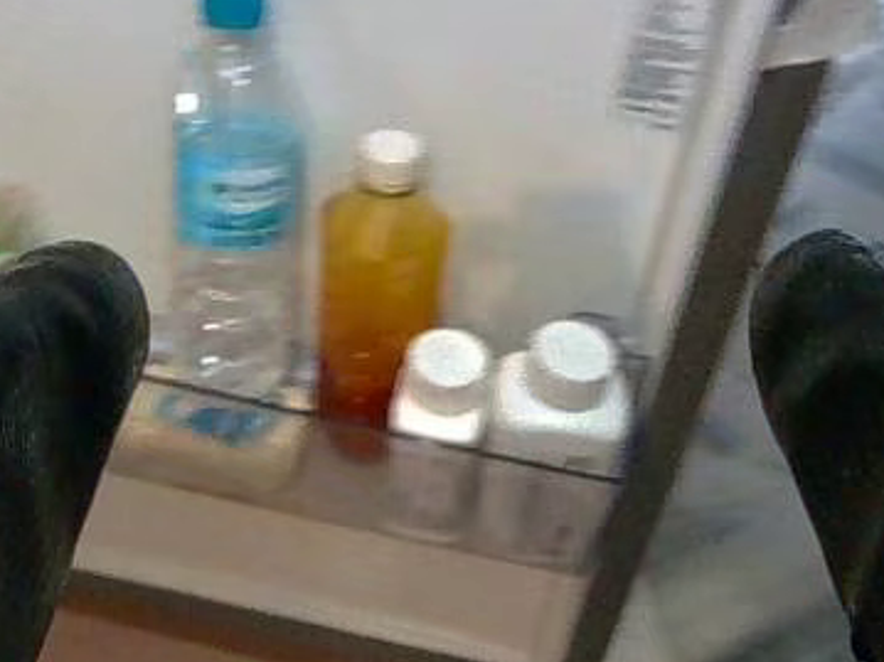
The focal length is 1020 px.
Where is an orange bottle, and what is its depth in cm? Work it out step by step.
Position in the image: (377, 279)
Endpoints: (318, 279), (444, 279)
Span in pixels = 444 − 318 = 126 px
Real span ≈ 6.3 cm
Distance = focal length × real span / span in pixels = 1020 × 6.3 / 126 = 51.0 cm
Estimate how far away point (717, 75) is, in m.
0.449
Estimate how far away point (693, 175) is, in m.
0.485
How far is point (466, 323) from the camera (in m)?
0.576
